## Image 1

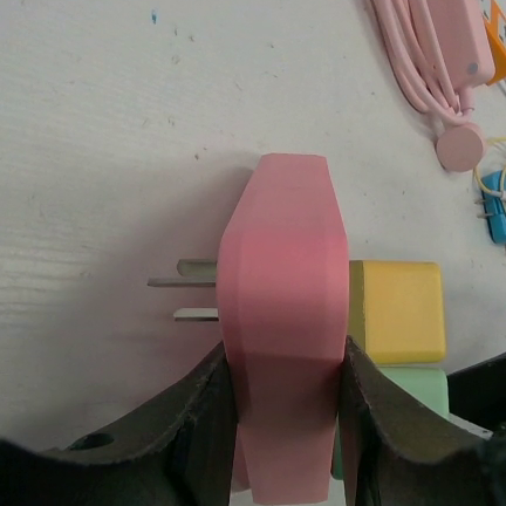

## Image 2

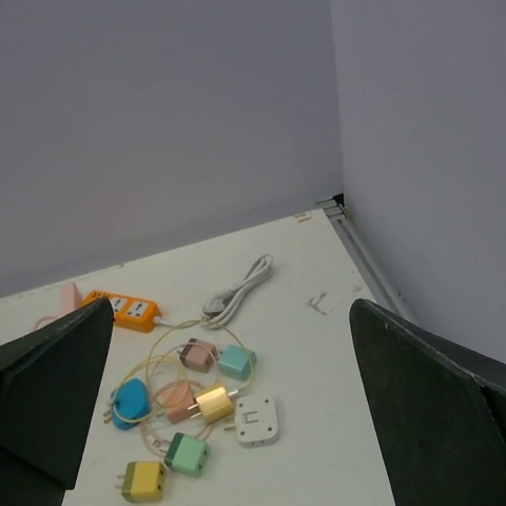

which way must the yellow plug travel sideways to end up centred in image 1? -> Left.
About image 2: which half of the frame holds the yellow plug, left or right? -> Left.
